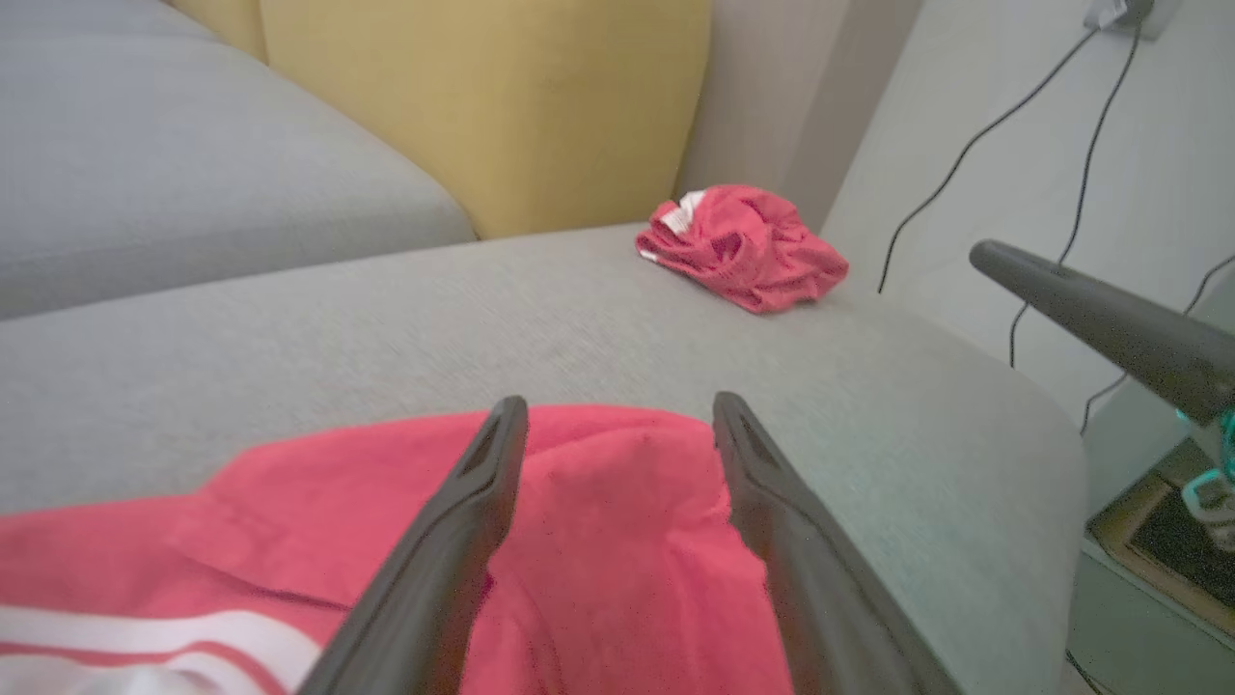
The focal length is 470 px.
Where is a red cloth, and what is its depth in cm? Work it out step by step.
Pixel: (735, 239)
Edges: (665, 203), (831, 288)
Span in the image = √((831 - 665)² + (288 - 203)²) = 186 px
Actual span ≈ 17.5 cm
Distance from the camera = focal length × actual span / span in the image = 470 × 17.5 / 186 = 44.2 cm
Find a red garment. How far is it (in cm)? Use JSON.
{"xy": [204, 582], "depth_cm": 12.2}
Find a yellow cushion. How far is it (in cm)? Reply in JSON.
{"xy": [529, 95], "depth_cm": 53.8}
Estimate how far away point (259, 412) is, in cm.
20.7
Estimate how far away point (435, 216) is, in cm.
57.3
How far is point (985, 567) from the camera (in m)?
0.247
